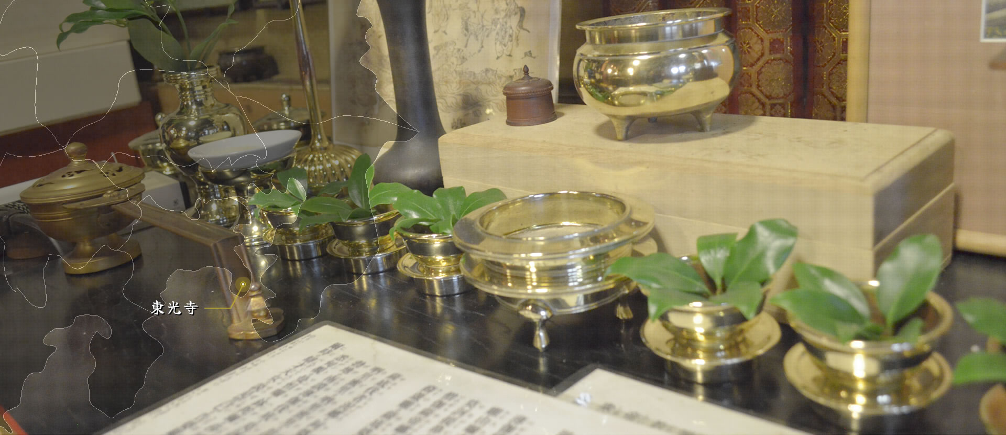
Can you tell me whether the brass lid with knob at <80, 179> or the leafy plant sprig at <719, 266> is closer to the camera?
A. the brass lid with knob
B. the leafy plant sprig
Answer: B. the leafy plant sprig
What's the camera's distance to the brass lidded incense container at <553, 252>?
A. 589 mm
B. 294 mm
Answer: A. 589 mm
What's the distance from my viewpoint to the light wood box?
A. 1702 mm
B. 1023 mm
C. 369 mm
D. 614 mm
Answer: D. 614 mm
